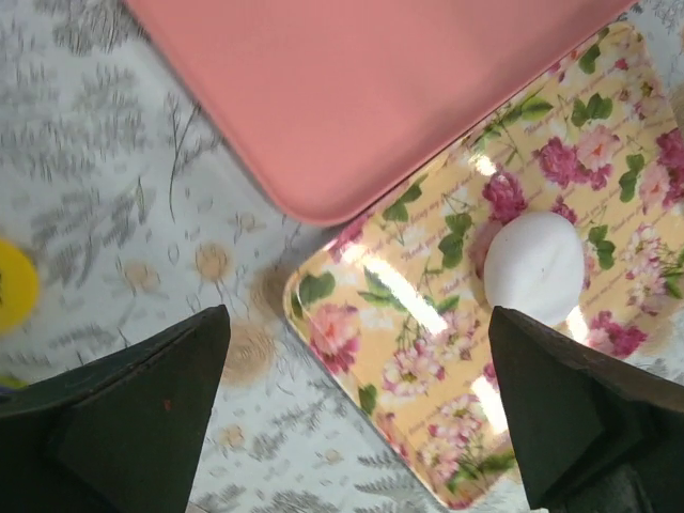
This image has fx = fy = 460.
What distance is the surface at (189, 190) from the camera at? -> Its depth is about 24.8 centimeters.
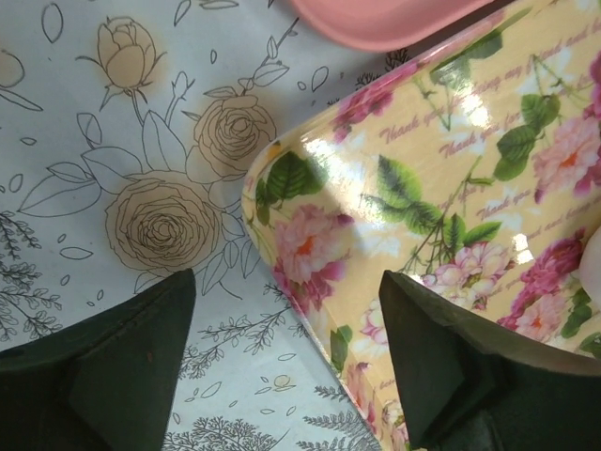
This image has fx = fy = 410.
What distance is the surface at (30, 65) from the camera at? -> Its depth is about 11.1 centimeters.
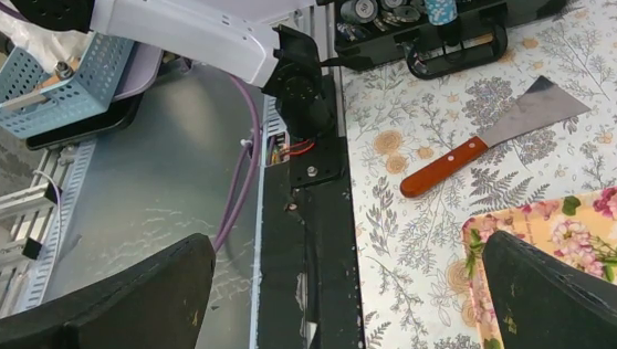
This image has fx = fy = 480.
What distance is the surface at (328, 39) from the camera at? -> Its depth is about 80.4 centimeters.
